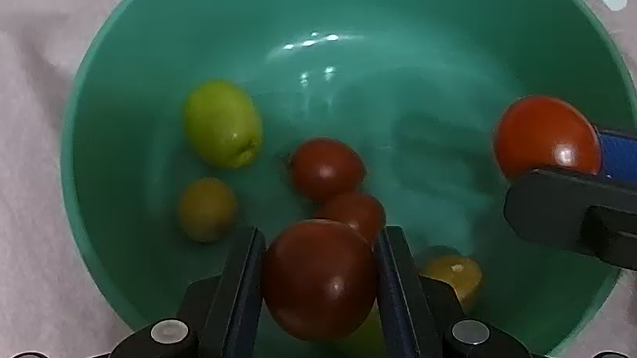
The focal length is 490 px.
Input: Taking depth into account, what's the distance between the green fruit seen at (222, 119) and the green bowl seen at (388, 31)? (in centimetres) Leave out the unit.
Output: 10.0
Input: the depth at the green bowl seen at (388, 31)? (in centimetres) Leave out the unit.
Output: 24.9
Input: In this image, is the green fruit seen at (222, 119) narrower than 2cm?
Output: No.
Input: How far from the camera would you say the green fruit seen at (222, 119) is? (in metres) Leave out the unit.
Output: 0.206
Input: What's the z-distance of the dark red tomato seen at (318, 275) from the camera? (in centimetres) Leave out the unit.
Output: 10.4
